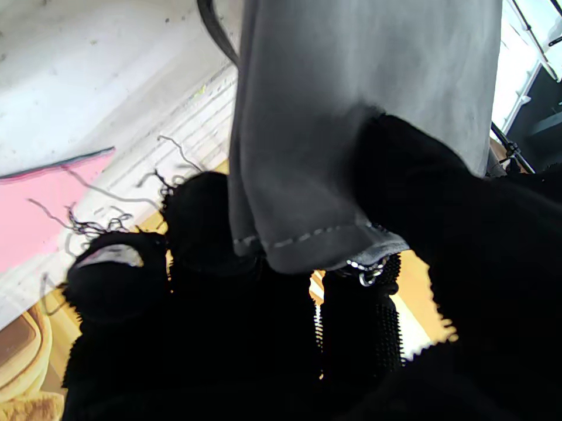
Of the two, the point at x=57, y=81 and the point at x=144, y=202, which one is farther back?
Answer:
the point at x=144, y=202
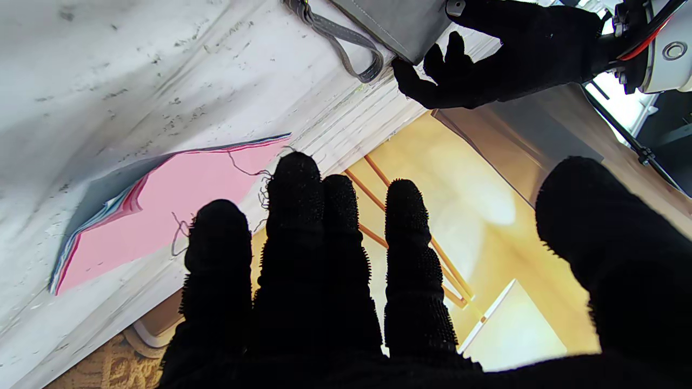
Of the two, the point at x=154, y=186 and the point at x=115, y=284, which one is farther back?
Answer:
the point at x=115, y=284
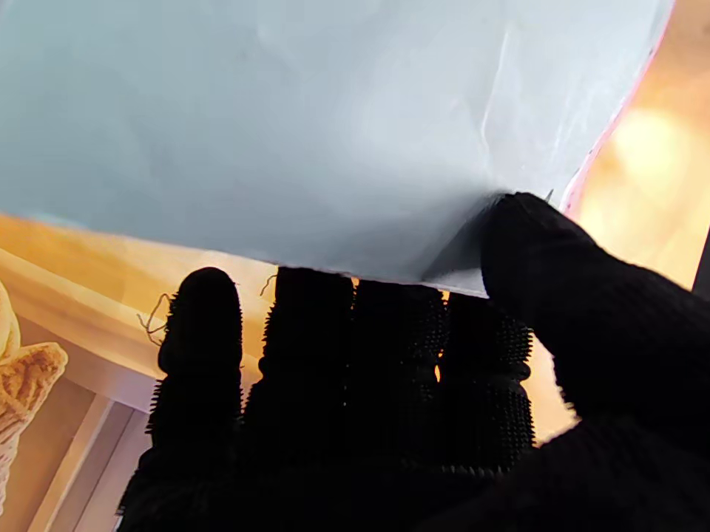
Of the two, the point at x=456, y=156 and the point at x=25, y=485, which one is farther back?
Answer:
the point at x=25, y=485
